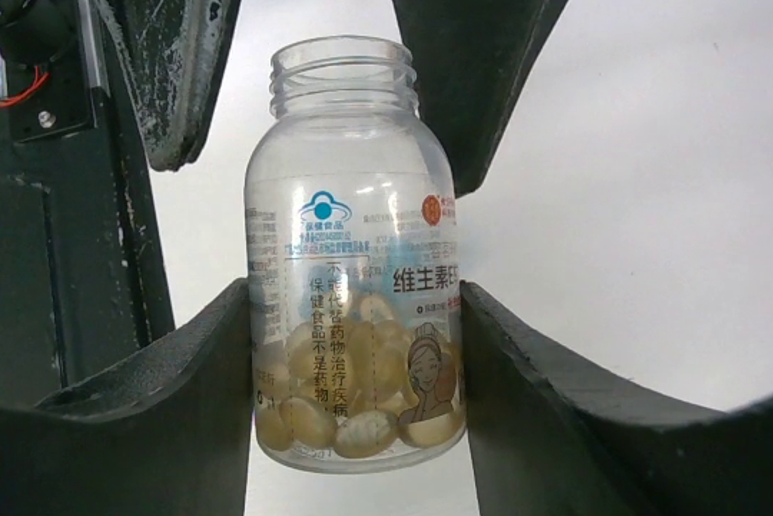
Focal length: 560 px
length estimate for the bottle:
3.6 inches
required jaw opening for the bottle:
1.8 inches
